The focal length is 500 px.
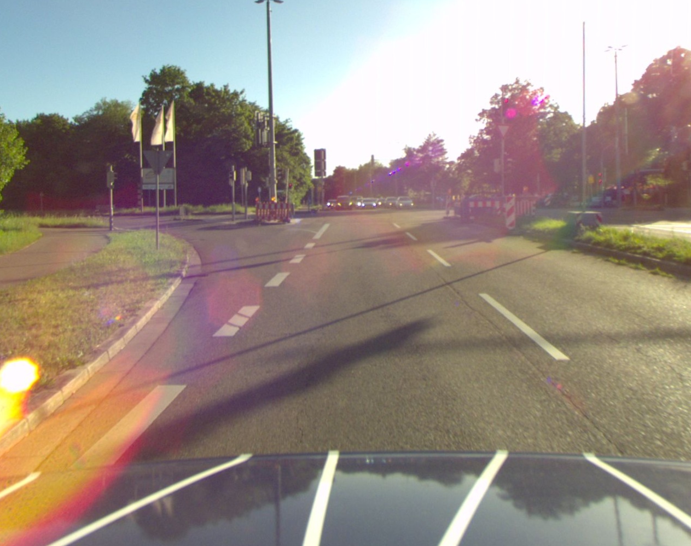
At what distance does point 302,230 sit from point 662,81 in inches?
2320

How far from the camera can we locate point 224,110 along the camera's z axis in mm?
63582

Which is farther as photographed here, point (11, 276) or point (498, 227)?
point (498, 227)

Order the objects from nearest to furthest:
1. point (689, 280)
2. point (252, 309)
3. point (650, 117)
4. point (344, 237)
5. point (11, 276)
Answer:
point (252, 309)
point (689, 280)
point (11, 276)
point (344, 237)
point (650, 117)

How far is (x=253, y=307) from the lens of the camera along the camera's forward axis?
7.78 meters

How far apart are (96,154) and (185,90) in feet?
55.4

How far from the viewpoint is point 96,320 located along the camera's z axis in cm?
679

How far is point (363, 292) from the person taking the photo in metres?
8.77

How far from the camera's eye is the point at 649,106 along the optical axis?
57.0m

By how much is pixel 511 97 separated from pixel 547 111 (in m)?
5.34

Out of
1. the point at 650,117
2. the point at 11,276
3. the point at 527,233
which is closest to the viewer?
the point at 11,276

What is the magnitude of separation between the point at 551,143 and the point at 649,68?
1437 centimetres

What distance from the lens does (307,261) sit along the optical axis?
41.3 feet

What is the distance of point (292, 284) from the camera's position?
375 inches

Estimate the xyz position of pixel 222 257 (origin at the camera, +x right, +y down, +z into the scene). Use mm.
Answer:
(-3511, -472, 14200)

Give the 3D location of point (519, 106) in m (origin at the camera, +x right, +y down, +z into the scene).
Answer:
(23.65, -22.63, 65.78)

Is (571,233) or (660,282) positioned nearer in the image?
(660,282)

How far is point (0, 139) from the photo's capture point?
76.3 feet

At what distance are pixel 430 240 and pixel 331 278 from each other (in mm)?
7256

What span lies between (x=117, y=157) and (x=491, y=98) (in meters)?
54.9

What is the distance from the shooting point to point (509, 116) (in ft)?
218

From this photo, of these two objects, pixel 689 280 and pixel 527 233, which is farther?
pixel 527 233

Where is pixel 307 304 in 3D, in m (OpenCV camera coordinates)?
(-0.60, 0.46, 7.80)
